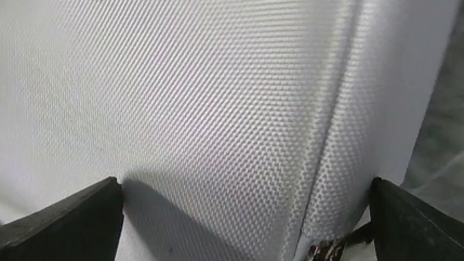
[request] For alignment with the case near (x=188, y=72), would you move the gripper left or right? Tell me briefly.
[reply] Left.
[request] How far away does the case near (x=188, y=72) sit from the point where this was shot? No need to be exact. Tell me briefly.
[reply] 13 centimeters or so.
